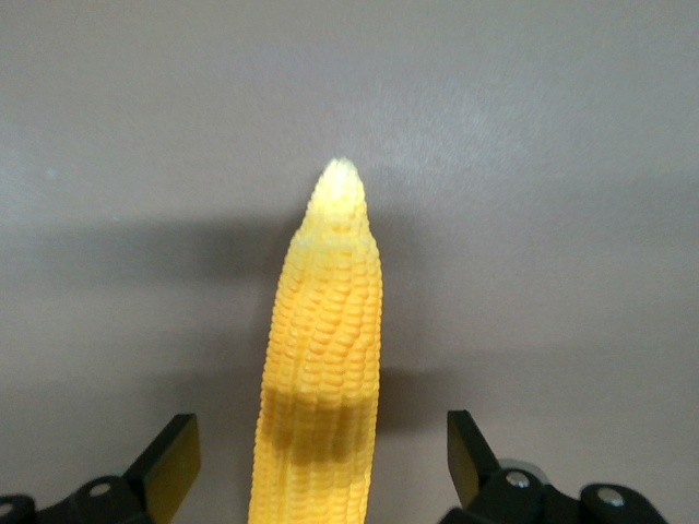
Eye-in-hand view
[INFO] claw tip to the yellow-orange tapered corn cob @ (x=317, y=423) distance: 1 cm
